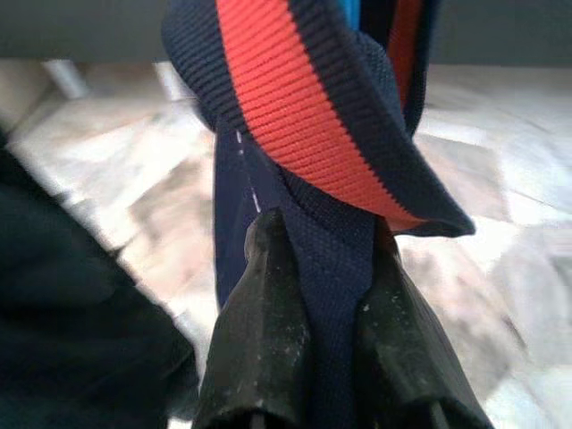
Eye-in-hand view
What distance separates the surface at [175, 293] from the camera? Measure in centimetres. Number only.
82.7
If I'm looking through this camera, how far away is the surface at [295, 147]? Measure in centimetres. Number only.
5.9
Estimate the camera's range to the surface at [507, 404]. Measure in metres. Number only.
0.652
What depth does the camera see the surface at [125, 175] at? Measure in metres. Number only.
1.051
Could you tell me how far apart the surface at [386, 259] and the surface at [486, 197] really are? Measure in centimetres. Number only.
95.8
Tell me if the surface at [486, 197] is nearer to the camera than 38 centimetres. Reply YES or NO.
NO
